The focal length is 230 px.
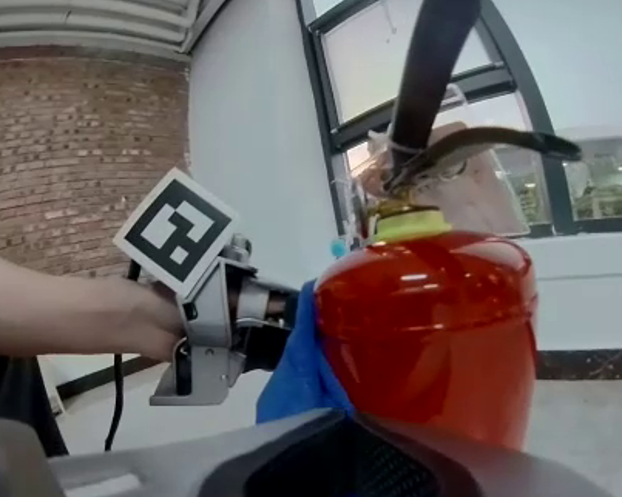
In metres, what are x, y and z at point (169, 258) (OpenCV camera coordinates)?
(-0.088, 0.003, 0.138)

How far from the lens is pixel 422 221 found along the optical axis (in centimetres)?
11.2

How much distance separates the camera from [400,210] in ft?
0.382

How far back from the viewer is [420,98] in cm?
9.1

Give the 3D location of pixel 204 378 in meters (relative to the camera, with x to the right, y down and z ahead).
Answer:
(-0.080, 0.090, 0.147)

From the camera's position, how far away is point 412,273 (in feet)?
0.287

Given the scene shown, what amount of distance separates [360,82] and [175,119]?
1.533 metres

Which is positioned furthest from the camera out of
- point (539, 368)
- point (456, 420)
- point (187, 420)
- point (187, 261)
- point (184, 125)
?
point (184, 125)

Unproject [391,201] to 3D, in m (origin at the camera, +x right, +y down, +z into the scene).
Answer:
(0.042, -0.026, 0.121)

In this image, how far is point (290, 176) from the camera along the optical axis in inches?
48.72

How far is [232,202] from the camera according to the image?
151.4cm

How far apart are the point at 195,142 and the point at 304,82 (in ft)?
3.489

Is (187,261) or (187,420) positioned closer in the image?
(187,261)

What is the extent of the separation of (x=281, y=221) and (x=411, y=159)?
1.165 meters

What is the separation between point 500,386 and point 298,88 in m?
1.507

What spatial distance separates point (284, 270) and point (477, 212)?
43.97 inches

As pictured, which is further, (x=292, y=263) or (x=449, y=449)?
(x=292, y=263)

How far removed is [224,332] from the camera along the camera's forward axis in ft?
0.465

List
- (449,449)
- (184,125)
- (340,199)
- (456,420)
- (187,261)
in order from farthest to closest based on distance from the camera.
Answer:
1. (184,125)
2. (340,199)
3. (187,261)
4. (456,420)
5. (449,449)

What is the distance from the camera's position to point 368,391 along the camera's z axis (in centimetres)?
9.4

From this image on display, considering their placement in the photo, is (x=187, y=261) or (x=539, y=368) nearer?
(x=187, y=261)

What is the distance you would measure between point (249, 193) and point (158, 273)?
1350mm

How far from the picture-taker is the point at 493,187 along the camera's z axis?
5.03 inches
